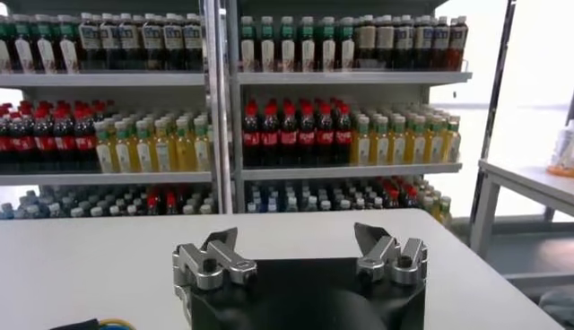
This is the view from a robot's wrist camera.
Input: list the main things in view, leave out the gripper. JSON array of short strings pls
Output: ["shelves", "bottles", "white table", "side table"]
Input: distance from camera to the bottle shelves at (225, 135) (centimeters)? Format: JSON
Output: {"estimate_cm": 99.5}
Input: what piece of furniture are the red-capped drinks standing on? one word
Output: shelf
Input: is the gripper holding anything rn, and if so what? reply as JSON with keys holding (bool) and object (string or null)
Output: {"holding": false, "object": null}
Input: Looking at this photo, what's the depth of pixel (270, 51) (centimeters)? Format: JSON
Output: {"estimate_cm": 107.7}
